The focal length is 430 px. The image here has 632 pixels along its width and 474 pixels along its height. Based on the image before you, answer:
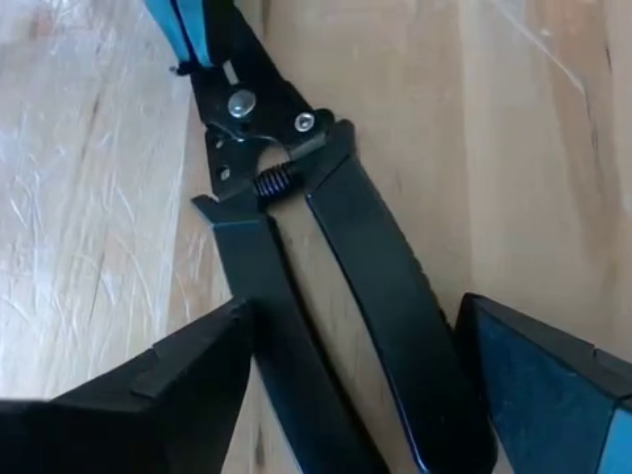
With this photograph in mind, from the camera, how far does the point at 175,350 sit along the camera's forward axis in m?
0.073

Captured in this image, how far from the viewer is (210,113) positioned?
0.368 ft

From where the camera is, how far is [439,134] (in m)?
0.098

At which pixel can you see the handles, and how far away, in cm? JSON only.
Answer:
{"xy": [349, 263], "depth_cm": 9.5}

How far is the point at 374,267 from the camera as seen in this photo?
93mm

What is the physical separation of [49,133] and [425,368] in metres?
0.131

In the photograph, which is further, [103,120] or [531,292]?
[103,120]

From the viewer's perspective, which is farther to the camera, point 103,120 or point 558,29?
point 103,120

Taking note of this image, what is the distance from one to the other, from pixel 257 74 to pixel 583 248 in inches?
3.41

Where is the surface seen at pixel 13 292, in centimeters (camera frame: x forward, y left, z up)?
(12.8, 9.0, -1.7)

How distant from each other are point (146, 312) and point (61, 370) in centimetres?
3.1

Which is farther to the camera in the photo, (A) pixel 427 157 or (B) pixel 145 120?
(B) pixel 145 120

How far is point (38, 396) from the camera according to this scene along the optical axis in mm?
120

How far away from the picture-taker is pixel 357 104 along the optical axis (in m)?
0.105

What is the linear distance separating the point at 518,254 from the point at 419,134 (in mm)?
35

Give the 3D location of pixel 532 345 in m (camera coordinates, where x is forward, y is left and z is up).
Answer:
(0.075, -0.039, -0.020)

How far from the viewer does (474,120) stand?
0.096m

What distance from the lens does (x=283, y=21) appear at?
4.52 inches
